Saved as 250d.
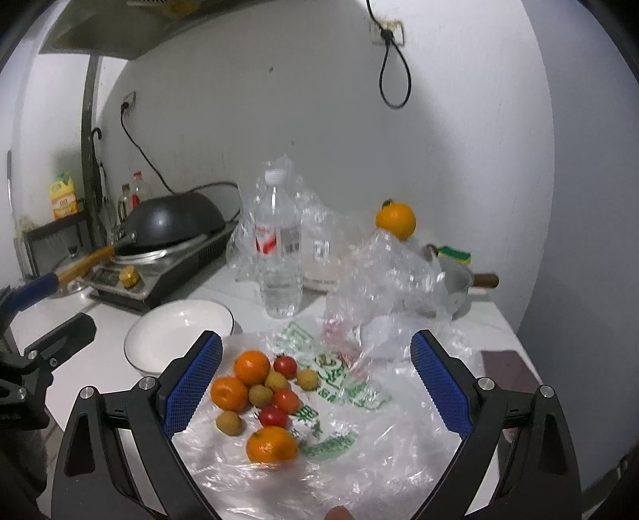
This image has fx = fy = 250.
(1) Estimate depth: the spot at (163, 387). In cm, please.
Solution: The spot at (163, 387) sits about 6.6 cm away.
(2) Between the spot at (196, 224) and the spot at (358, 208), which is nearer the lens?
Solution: The spot at (196, 224) sits closer.
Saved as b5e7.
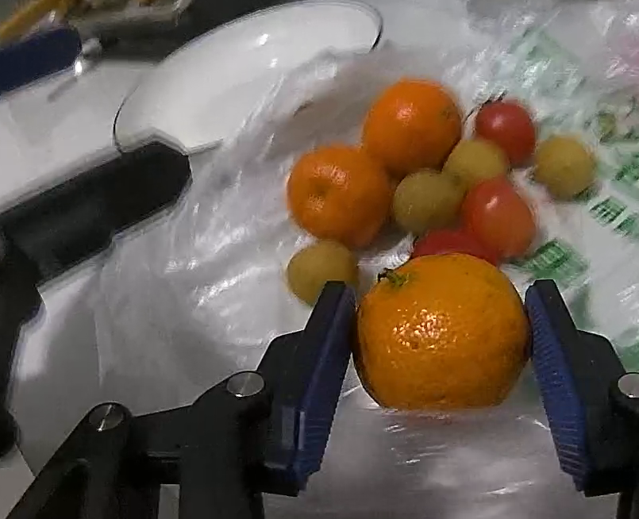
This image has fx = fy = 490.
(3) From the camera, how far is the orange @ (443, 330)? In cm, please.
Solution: It's about 9.8 cm away.
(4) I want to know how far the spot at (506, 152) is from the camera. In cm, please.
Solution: Close to 18.4 cm.
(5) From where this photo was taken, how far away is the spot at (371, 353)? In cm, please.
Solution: It's about 10.5 cm away.
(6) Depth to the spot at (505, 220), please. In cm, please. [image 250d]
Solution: Around 54.8 cm.
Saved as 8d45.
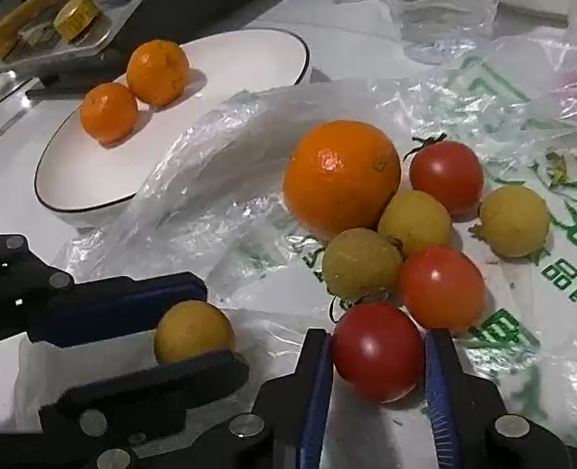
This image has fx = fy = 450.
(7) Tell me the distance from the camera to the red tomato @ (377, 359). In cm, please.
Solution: Close to 10.8 cm.
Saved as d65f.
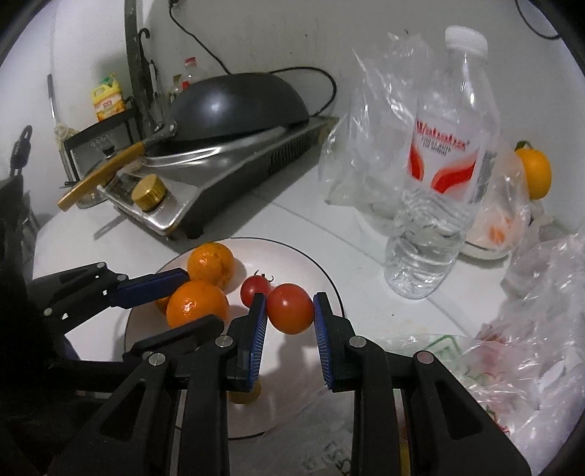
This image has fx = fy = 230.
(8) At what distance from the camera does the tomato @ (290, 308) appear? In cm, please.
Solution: 10.7 cm, roughly.
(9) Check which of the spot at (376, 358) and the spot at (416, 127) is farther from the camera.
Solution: The spot at (416, 127).
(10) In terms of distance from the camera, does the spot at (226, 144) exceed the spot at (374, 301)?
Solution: Yes.
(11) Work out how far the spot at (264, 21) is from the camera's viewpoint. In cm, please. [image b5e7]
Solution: Its depth is about 33.1 cm.
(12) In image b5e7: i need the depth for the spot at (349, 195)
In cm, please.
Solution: 17.2 cm, roughly.
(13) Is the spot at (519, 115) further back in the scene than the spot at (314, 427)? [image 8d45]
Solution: Yes.
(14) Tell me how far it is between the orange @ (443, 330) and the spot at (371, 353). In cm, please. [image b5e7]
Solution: Best guess: 1.7 cm.
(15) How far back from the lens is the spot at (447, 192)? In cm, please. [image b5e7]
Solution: Maybe 16.9 cm.
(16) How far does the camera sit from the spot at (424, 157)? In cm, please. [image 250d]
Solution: Estimated at 55.1 cm.
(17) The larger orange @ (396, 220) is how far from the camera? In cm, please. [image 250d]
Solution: The larger orange @ (396, 220) sits about 51.7 cm away.
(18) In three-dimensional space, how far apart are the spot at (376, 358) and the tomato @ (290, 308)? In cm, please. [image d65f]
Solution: Around 5.1 cm, point to point.
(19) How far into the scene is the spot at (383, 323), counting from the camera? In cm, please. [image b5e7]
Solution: It's about 10.5 cm away.
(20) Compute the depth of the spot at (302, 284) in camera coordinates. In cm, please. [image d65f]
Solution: Approximately 18.5 cm.
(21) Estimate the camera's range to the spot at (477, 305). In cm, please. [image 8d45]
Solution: I'd say 12.0 cm.
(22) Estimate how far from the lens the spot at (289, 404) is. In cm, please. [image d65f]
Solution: Estimated at 11.4 cm.
